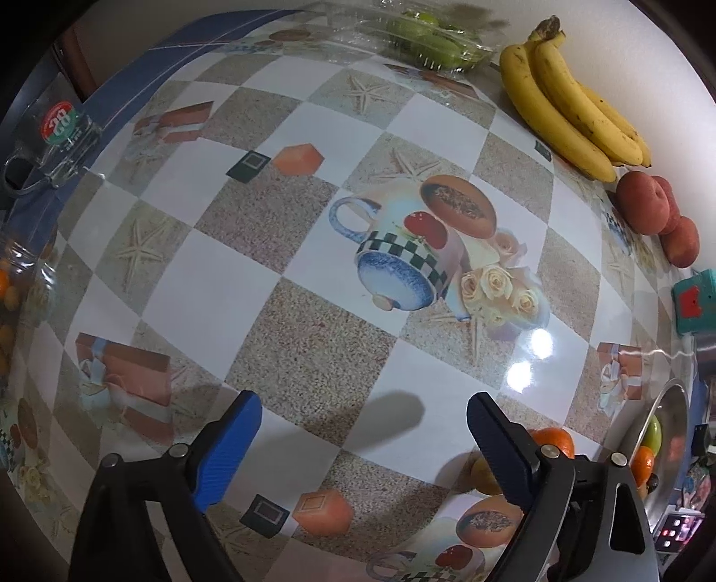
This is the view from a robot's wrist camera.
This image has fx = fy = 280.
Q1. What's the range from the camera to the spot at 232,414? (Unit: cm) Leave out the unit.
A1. 8.2

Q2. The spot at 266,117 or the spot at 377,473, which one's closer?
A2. spot at 377,473

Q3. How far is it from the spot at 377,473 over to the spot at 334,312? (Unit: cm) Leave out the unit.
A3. 8.6

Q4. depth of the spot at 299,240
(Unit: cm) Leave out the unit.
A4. 14.1

